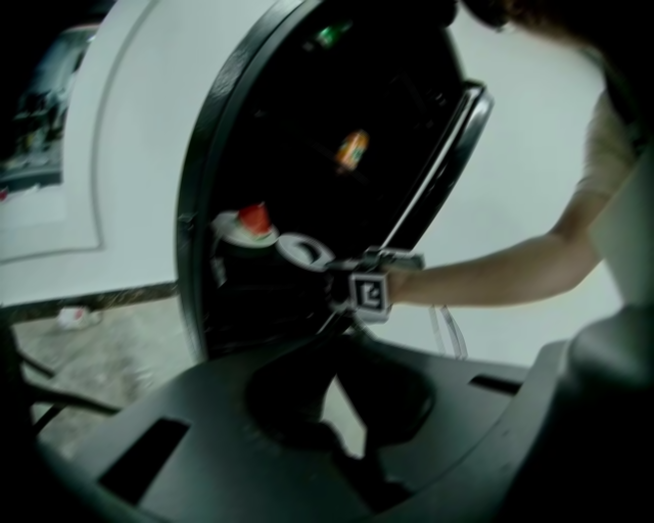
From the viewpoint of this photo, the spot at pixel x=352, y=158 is 32.5 cm away.
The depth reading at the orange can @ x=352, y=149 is 31.4 cm.
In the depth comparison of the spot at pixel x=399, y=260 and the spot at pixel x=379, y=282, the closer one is the spot at pixel x=379, y=282.
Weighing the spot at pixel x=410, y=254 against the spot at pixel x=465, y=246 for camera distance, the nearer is the spot at pixel x=410, y=254.
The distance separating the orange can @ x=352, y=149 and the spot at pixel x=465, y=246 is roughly 55.5 cm.
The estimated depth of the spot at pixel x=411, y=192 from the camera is 28.7 cm.
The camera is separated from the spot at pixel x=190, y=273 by 15.3 cm.
